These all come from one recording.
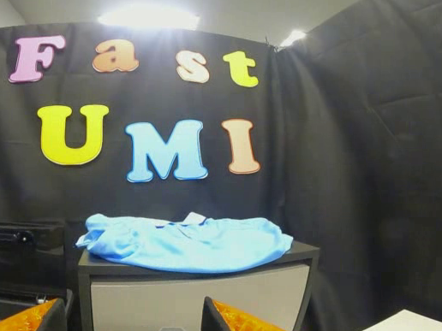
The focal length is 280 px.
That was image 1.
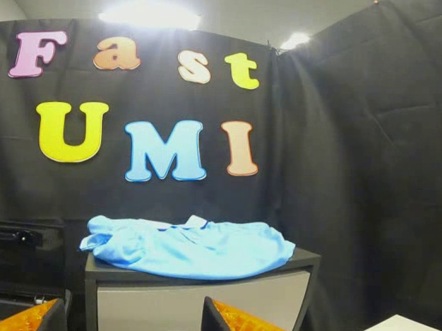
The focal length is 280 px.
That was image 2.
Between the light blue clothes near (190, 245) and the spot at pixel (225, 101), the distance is 4 feet.
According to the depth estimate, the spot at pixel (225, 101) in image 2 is 5 feet from the camera.
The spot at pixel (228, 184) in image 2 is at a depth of 4 feet.
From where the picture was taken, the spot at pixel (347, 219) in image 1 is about 4 feet away.
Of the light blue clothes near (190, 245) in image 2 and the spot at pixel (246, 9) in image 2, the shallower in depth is the light blue clothes near (190, 245) in image 2.
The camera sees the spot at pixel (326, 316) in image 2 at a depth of 3 feet.
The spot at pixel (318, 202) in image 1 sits 4 feet from the camera.
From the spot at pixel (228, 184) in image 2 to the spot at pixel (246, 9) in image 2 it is 8 feet.
